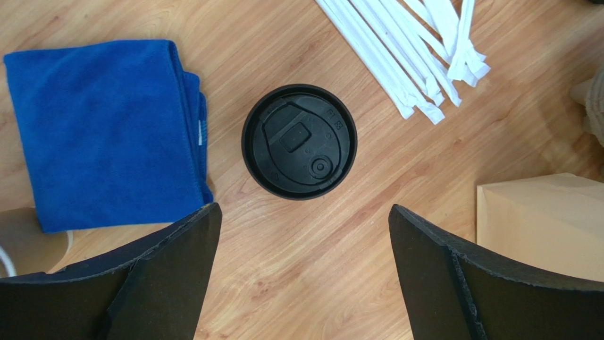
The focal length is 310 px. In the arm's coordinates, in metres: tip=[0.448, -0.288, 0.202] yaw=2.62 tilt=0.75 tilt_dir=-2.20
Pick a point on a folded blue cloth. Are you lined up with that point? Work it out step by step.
Folded blue cloth: at (99, 128)
Going straight down, the gripper lands at: (294, 184)
Gap right in the image ≈ -0.173 m
Gap up in the image ≈ 0.042 m
Image right, in the arm's axes = (cos(yaw), sin(yaw)) = (cos(2.62), sin(2.62)) = (-0.867, 0.498)
Image up, in the arm's axes = (-sin(yaw), cos(yaw)) = (-0.498, -0.867)
Move = gap right × image right + gap up × image up = -0.173 × (-0.867, 0.498) + 0.042 × (-0.498, -0.867) = (0.129, -0.123) m
Goal = tip + move = (0.448, -0.288) + (0.129, -0.123) = (0.577, -0.411) m
Length of the move = √(0.129² + (-0.123)²) = 0.178 m
Lined up (within 0.02 m)? 0.178 ≥ 0.02, so no
